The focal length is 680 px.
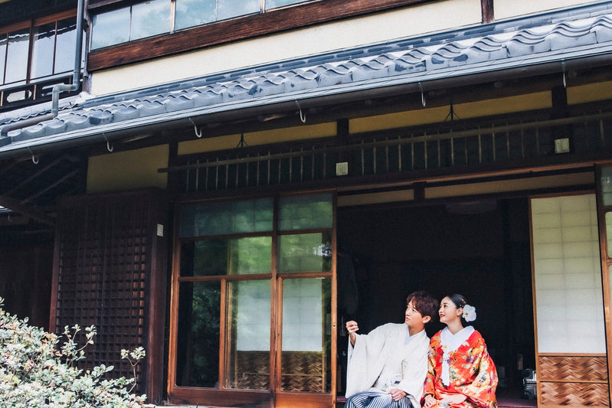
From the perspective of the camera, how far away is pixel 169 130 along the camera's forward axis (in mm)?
6611

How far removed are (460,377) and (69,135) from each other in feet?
14.5

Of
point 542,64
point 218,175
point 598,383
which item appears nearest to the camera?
point 542,64

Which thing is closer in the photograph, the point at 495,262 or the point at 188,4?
the point at 188,4

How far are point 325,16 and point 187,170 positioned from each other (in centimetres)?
240

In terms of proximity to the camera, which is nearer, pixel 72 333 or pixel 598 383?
pixel 598 383

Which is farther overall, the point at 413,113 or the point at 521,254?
the point at 521,254

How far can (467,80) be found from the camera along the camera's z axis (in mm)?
5385

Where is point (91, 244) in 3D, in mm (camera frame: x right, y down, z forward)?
(-2589, 490, 8028)

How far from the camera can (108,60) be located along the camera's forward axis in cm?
919

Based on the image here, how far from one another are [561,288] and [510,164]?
1.37 meters

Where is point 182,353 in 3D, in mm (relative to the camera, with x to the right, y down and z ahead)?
(-1405, 1701, 7621)

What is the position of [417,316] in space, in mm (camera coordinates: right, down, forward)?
(1068, 1081, 6566)

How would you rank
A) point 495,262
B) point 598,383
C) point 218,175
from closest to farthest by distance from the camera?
point 598,383
point 218,175
point 495,262

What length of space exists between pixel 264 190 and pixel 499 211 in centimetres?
466

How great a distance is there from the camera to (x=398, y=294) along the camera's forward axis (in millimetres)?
11718

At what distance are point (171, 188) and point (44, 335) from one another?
2464 mm

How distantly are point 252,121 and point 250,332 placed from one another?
231 centimetres

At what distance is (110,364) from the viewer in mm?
7676

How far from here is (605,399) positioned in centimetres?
644

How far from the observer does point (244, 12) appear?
8.37 meters

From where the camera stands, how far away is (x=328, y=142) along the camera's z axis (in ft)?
23.7

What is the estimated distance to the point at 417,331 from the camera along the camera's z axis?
6589 millimetres
